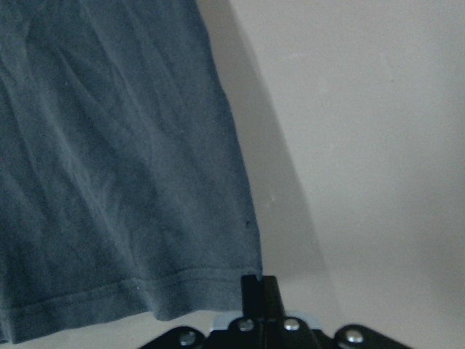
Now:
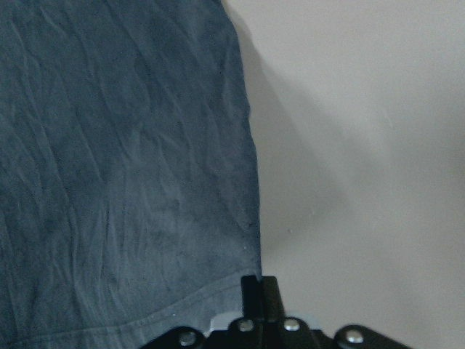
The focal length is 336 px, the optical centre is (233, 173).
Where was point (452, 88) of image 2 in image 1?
out of view
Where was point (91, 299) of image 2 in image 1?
out of view
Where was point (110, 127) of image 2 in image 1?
out of view
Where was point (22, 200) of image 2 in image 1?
out of view
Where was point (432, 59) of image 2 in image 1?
out of view
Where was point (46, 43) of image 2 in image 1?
out of view
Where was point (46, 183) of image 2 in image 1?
out of view
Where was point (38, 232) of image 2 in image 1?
out of view
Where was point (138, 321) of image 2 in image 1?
out of view
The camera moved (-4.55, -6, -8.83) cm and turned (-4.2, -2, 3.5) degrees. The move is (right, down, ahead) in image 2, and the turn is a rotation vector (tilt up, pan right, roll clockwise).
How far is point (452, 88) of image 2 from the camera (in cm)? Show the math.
Match in image 1: out of view, so can't triangulate
Depth by eye ≈ 25.1 cm
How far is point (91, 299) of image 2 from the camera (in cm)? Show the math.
Match in image 1: out of view, so can't triangulate
Depth by eye ≈ 27.8 cm
